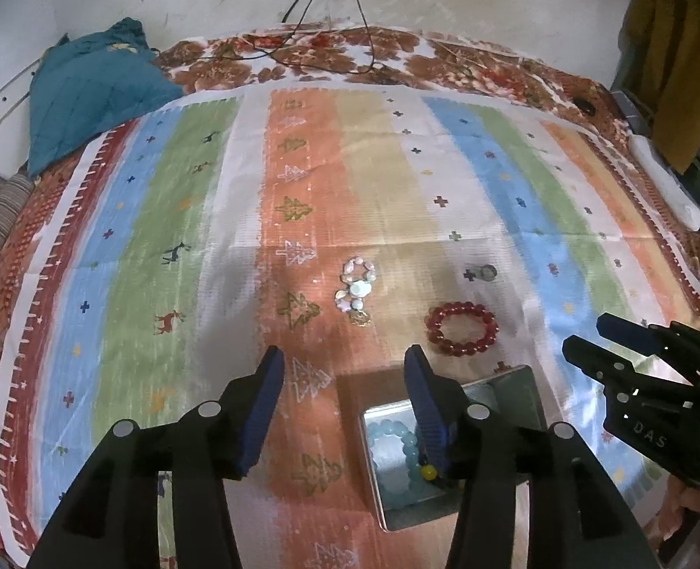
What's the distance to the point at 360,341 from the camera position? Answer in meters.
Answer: The depth is 0.277 m.
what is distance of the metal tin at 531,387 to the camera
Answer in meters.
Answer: Approximately 0.200 m.
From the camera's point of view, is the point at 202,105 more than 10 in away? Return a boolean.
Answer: true
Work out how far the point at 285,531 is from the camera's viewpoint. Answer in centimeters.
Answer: Close to 17.7 cm.
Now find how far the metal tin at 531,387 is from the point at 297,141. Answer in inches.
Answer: Approximately 17.3 in.
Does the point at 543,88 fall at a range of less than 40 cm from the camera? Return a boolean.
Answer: false
